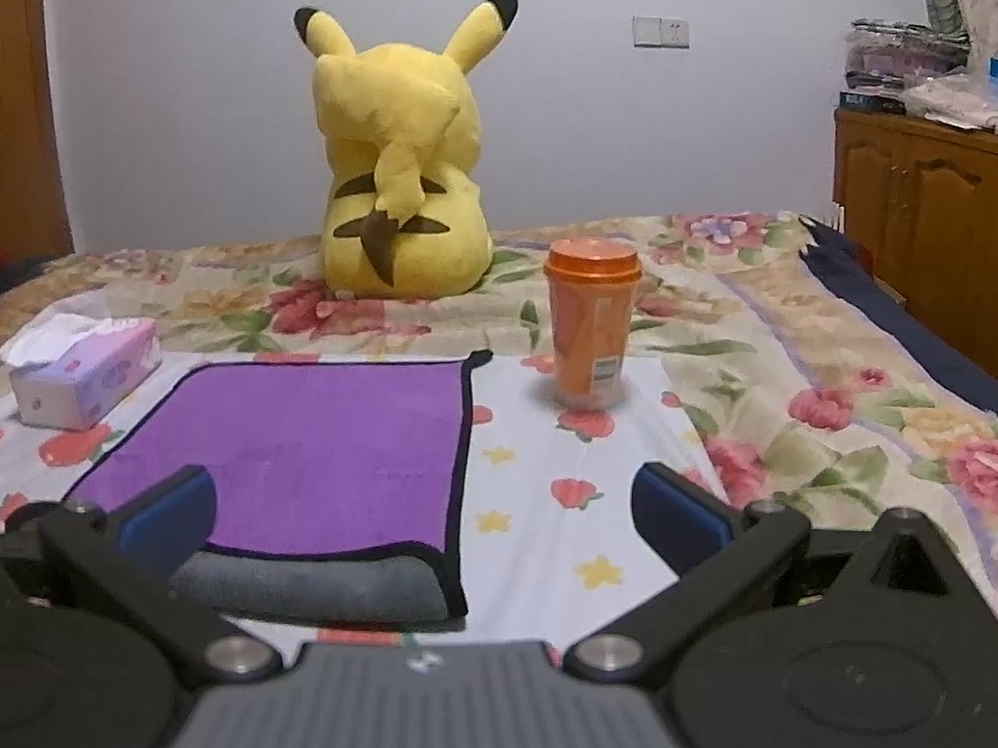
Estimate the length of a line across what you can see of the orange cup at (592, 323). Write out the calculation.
Physical span ≈ 6.5 cm
Edge pixels: (552, 323), (629, 323)
Apparent span = 629 - 552 = 77 px
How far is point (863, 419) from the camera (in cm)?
49.0
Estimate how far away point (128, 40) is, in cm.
173.8
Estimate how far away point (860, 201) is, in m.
1.529
